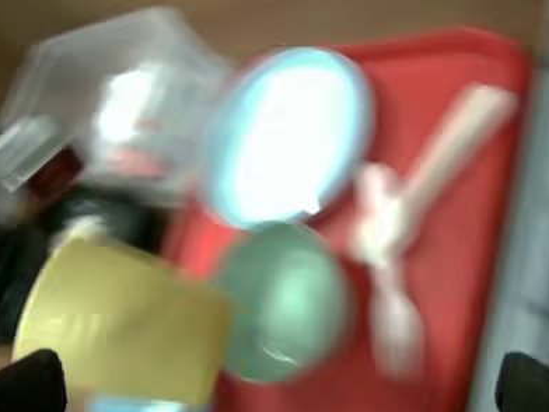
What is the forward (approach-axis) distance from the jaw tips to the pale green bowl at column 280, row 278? 9.7 in
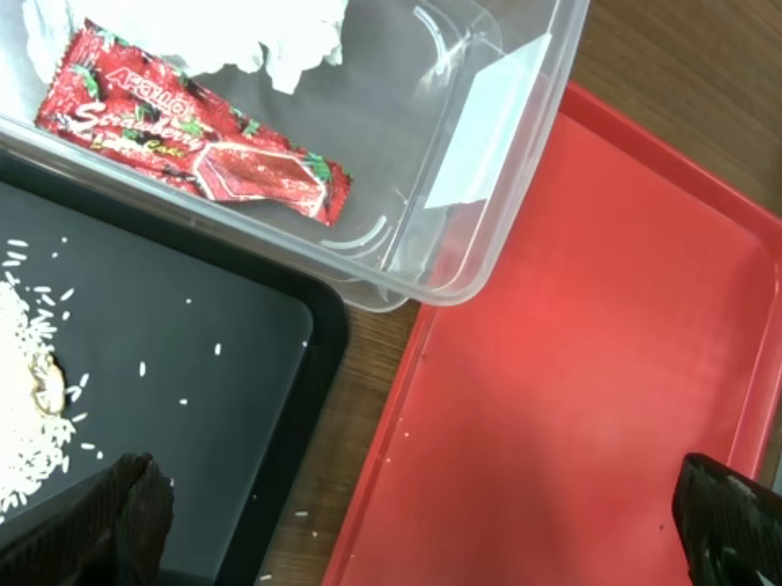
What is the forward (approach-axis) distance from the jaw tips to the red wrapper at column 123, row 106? 6.9 in
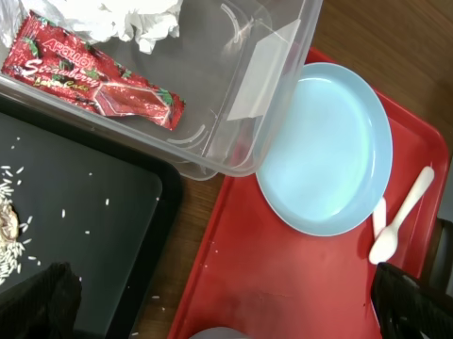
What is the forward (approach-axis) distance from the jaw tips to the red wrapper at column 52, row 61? 6.9 in
